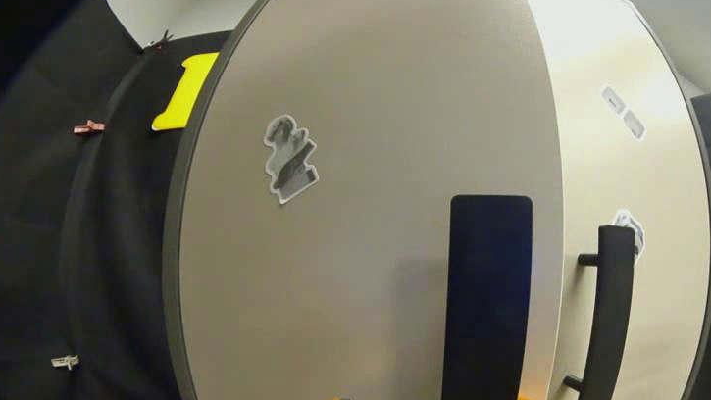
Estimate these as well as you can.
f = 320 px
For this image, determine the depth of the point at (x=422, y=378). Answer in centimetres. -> 12.3 cm.
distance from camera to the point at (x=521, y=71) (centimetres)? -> 14.2 cm.
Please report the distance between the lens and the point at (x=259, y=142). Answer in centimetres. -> 19.4 cm.
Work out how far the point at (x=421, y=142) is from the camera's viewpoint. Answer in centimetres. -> 15.2 cm.
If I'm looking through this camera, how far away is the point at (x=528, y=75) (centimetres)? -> 14.0 cm.
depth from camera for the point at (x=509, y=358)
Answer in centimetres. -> 8.6 cm.
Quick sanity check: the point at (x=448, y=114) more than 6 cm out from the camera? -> Yep.
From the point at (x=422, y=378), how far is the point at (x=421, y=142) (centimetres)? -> 13.2 cm.
